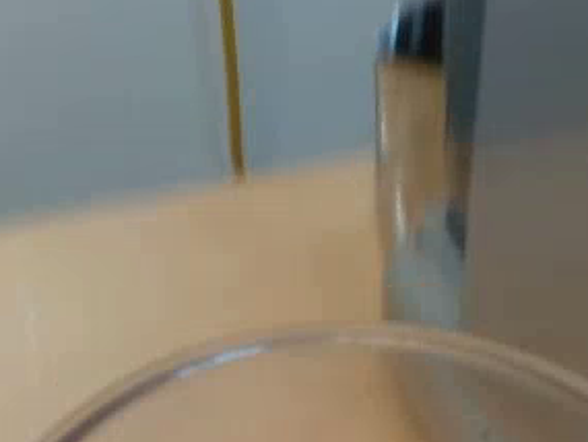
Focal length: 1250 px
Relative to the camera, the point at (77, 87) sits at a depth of 39.2 in.
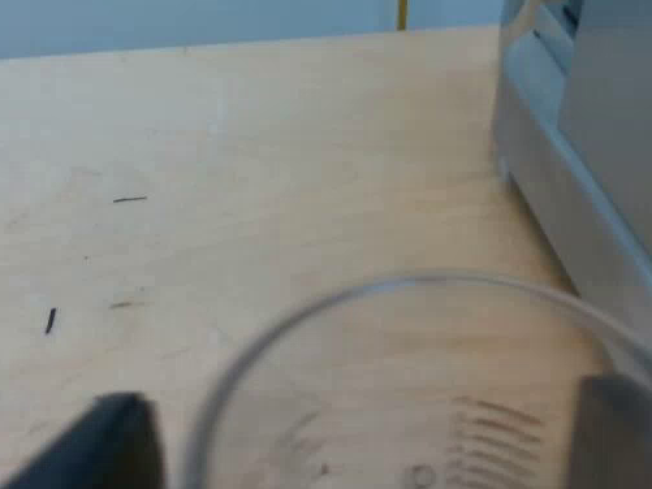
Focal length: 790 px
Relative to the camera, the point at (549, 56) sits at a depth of 10.9 in.
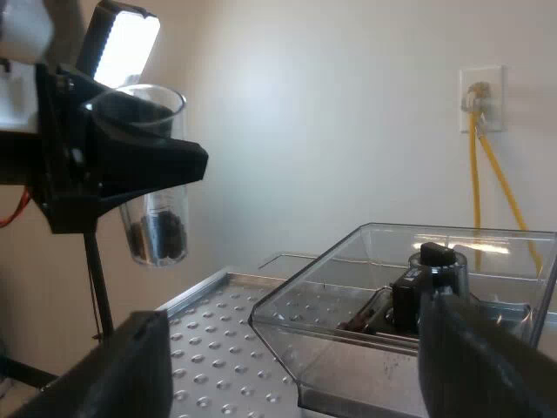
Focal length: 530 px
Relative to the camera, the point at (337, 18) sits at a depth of 45.2 in.
